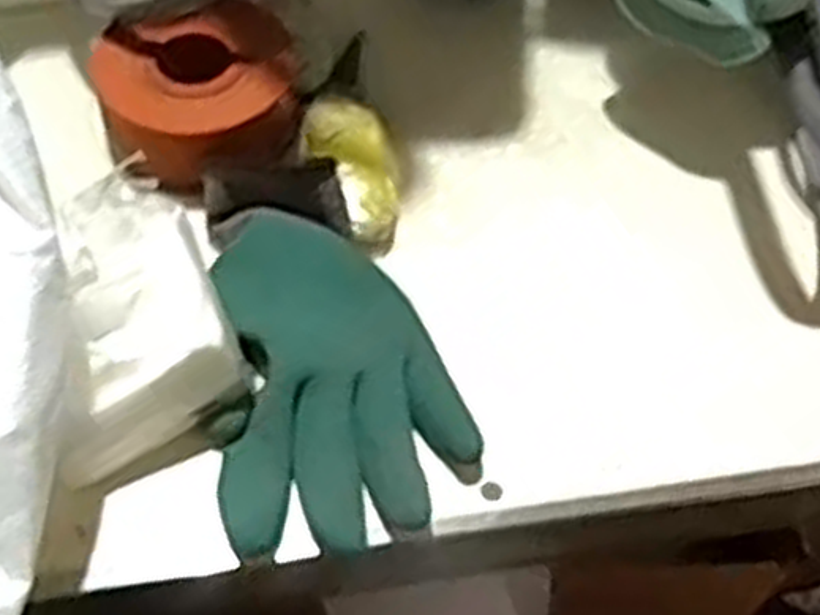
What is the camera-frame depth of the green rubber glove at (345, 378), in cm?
54.9
